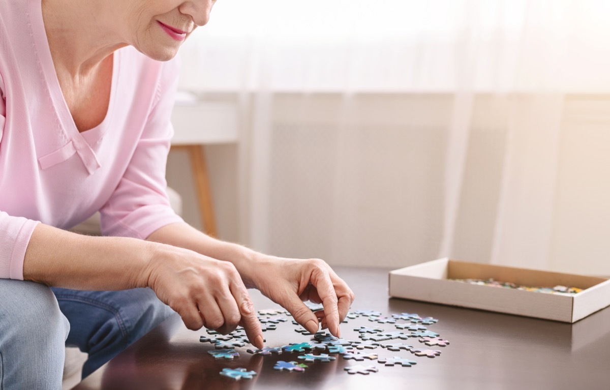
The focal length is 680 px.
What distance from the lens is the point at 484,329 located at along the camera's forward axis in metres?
1.06

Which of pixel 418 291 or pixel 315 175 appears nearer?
pixel 418 291

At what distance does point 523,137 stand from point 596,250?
53 centimetres

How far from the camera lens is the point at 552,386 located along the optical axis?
0.80 meters

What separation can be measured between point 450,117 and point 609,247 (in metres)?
0.81

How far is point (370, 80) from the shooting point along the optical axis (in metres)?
2.97

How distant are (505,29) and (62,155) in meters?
2.03

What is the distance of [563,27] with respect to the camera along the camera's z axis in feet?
8.66

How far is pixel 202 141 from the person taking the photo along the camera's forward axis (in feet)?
9.75

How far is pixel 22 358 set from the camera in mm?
856

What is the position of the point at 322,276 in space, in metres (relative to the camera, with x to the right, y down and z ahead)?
(0.03, 0.12, 1.03)

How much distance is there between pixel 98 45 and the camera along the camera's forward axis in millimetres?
1191

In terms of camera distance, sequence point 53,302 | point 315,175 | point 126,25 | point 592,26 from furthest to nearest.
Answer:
1. point 315,175
2. point 592,26
3. point 126,25
4. point 53,302

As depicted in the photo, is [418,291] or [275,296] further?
[418,291]

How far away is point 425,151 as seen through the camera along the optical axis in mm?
2934

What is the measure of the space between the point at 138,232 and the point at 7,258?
0.41m

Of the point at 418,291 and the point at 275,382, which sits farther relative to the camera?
the point at 418,291

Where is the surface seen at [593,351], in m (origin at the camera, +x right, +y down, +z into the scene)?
(0.41, 0.22, 0.96)

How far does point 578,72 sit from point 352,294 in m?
2.00

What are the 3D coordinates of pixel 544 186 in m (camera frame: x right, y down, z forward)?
(0.94, -0.03, 2.67)

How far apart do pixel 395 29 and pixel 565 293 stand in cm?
188

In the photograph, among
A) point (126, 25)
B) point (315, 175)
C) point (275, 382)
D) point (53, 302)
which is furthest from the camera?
point (315, 175)

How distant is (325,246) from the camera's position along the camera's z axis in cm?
313
